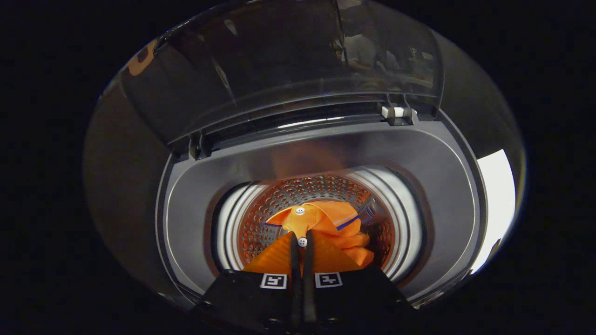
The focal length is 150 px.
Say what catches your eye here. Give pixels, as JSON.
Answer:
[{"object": "orange shirt", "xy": [326, 223]}]

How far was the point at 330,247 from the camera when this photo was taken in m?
0.109

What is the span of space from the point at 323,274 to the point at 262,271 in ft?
0.134

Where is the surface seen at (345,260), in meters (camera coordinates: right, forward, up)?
(0.032, 0.089, -0.077)

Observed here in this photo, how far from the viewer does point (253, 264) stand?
0.083 m

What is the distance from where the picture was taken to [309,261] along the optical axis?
0.090m

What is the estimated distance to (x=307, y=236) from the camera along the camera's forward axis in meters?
0.129

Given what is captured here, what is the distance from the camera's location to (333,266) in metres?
0.082

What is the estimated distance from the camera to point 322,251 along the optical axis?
104mm

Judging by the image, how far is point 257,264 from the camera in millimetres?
82

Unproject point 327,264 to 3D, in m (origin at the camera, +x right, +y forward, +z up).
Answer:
(0.018, 0.084, -0.077)

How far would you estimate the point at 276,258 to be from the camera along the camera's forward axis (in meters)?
0.094
